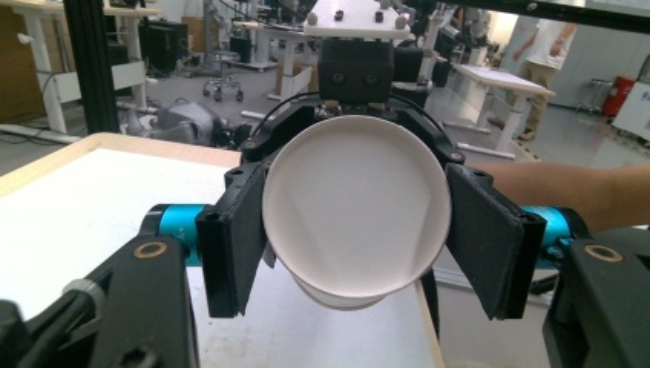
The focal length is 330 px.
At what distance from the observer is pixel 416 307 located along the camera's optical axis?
34.3cm

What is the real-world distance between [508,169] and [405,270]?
0.820ft

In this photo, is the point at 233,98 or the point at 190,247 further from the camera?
the point at 233,98

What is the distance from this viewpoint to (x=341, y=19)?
0.17m

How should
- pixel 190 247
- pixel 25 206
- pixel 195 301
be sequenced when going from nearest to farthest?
pixel 190 247 → pixel 195 301 → pixel 25 206

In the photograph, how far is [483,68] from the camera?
11.236 feet

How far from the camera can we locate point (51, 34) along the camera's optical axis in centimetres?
176.2

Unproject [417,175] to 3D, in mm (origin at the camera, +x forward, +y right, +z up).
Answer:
(84, 23, 2)

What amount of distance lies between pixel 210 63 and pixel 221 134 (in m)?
2.26

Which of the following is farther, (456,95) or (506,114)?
(456,95)

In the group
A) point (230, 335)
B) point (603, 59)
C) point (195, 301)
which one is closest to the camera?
point (230, 335)

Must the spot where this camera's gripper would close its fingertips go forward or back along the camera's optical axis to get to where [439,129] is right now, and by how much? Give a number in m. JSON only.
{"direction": "forward", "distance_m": 0.077}

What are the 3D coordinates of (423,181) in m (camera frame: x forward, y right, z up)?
(0.084, 0.025, 0.000)

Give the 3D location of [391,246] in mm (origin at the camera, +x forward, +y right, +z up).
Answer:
(82, 16, -15)

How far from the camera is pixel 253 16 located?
10.803 ft

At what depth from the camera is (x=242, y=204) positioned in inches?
2.98

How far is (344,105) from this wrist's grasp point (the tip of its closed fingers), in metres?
0.10

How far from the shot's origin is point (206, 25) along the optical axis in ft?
13.00

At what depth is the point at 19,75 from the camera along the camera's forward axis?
1.96 meters

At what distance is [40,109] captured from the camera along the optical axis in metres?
2.11

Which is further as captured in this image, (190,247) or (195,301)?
(195,301)

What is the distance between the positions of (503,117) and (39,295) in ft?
11.60

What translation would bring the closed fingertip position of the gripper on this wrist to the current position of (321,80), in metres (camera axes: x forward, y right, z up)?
(0.070, -0.012, 0.064)

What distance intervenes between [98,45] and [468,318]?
1.58 m

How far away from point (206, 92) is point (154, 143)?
2828mm

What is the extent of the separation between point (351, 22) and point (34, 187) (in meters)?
0.48

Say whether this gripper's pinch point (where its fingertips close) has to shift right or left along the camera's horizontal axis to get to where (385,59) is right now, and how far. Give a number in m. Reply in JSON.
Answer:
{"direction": "right", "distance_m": 0.022}
